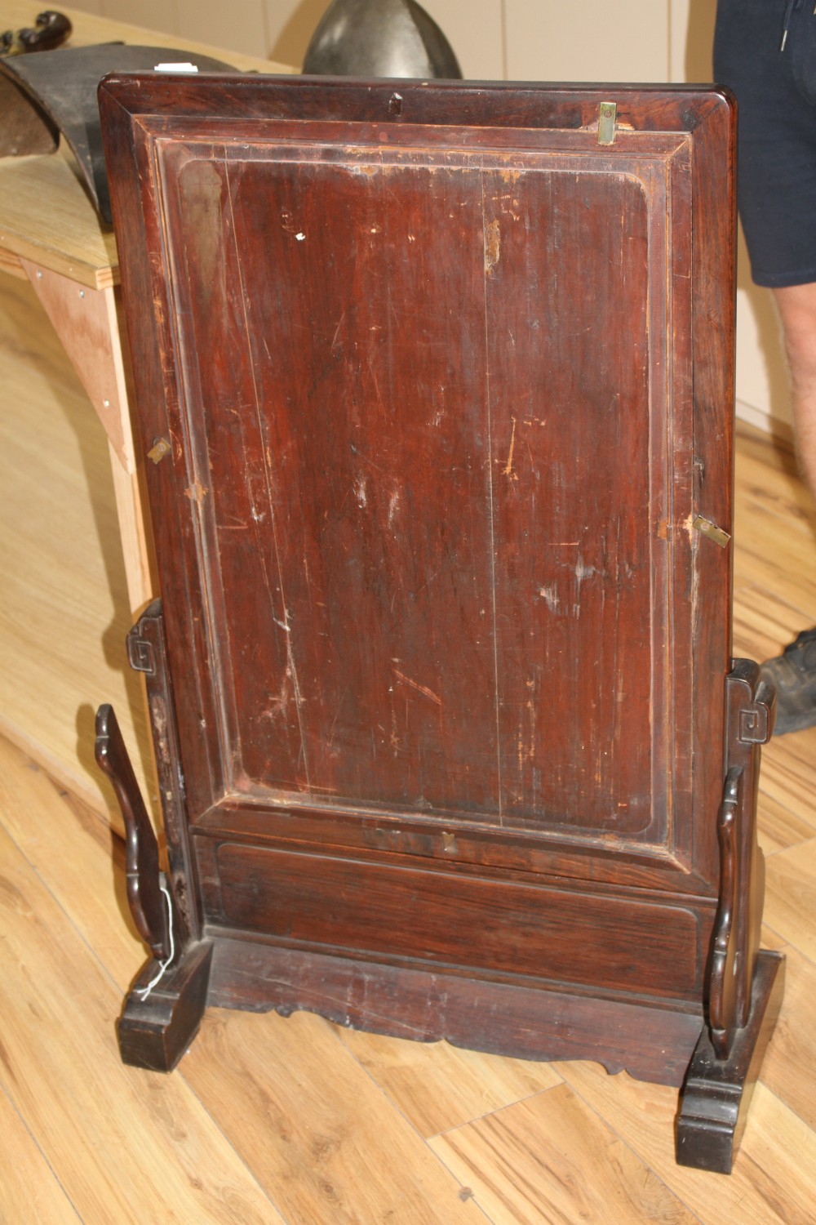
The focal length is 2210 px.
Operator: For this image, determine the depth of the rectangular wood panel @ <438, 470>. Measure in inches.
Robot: Estimated at 88.8 in.
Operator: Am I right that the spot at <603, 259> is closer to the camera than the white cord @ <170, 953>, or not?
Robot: yes
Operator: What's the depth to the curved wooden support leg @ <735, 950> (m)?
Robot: Approximately 2.360 m.
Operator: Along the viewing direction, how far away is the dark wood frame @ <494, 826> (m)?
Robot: It's roughly 2.408 m from the lens.
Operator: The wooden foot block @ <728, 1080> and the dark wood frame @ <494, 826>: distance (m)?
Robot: Estimated: 0.369 m.
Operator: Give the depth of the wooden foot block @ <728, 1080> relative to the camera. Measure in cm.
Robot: 237.6 cm from the camera.
